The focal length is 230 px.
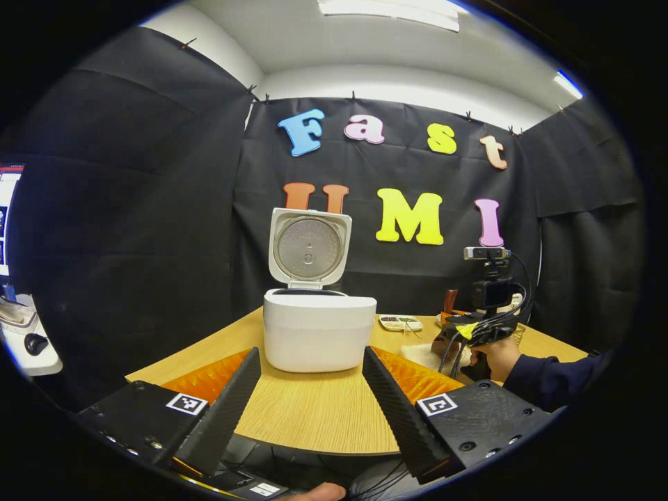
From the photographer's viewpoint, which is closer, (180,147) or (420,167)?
(180,147)

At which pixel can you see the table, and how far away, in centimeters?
(309,417), 23.9 centimeters

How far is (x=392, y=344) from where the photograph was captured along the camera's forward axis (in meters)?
0.56

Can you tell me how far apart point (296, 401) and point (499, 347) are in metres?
0.34

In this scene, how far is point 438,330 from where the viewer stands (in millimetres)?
666

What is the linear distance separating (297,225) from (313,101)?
3.419 ft

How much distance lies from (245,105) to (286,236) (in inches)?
39.95

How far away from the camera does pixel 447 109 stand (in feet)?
3.40

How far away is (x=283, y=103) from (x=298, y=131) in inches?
11.81

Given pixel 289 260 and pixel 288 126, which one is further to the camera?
pixel 288 126

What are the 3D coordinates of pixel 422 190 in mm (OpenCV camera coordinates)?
(440, -336, 1000)

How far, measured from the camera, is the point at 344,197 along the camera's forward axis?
101.4 cm

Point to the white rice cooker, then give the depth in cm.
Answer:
(319, 334), 36.5 cm

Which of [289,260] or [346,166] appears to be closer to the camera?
[289,260]

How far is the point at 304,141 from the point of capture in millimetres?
1032

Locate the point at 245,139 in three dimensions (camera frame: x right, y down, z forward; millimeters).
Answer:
(-474, -692, 1002)

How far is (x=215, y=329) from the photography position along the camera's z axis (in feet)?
2.77

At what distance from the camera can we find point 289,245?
597 mm

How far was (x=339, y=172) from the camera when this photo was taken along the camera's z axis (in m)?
1.02
